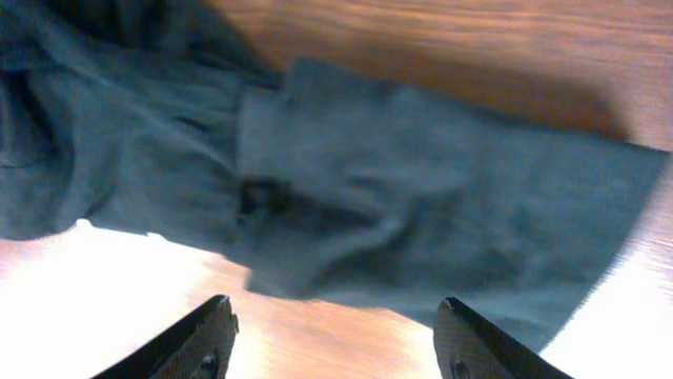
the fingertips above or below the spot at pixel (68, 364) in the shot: Above.
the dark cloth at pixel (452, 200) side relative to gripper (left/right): Right.
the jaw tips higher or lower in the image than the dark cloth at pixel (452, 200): Lower.
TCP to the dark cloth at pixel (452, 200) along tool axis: 9.7 centimetres.
